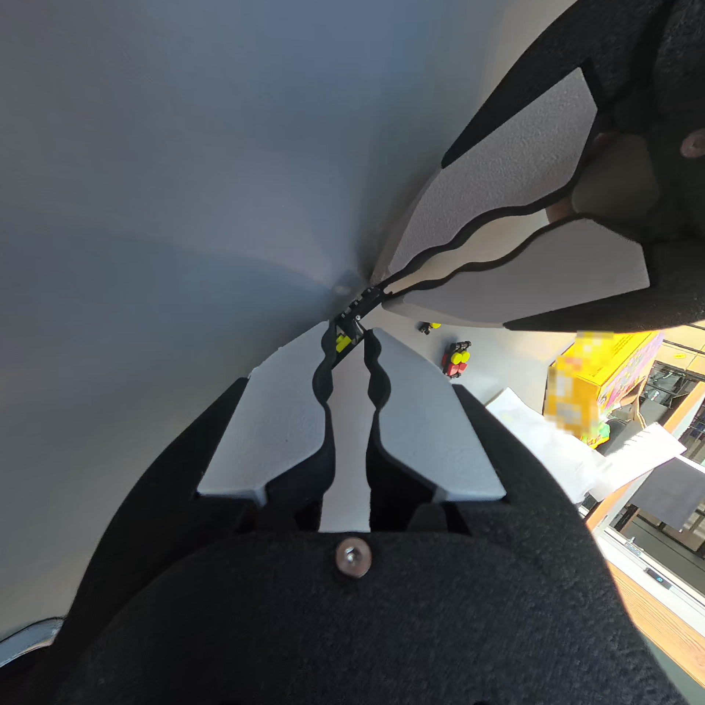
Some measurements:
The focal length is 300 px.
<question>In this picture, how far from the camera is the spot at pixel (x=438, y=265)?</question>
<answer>169 mm.</answer>
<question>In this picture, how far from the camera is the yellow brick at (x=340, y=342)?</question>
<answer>132 mm.</answer>
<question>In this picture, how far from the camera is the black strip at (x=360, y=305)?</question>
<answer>137 mm.</answer>
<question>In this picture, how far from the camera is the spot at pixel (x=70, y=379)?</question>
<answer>99 mm.</answer>
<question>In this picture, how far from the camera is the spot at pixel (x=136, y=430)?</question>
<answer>118 mm.</answer>
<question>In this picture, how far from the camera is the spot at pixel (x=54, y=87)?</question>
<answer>72 mm.</answer>
